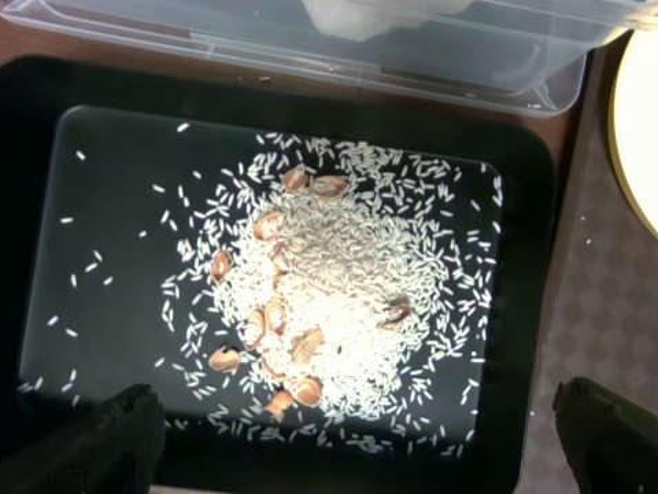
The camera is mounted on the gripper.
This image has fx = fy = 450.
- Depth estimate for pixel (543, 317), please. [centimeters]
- 24.0 centimeters from the camera.
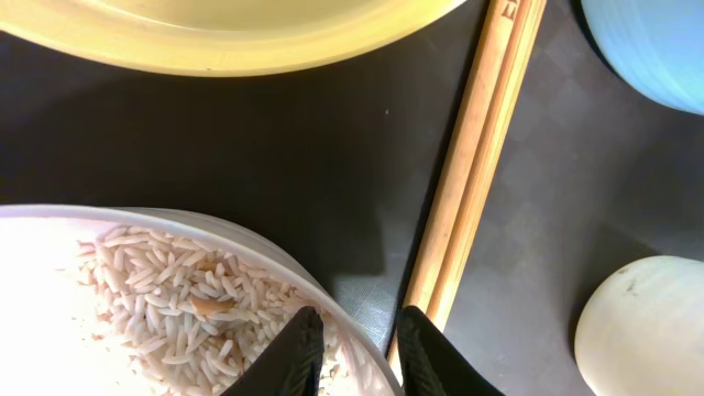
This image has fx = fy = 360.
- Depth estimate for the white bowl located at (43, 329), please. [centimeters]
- 8.8 centimeters from the camera.
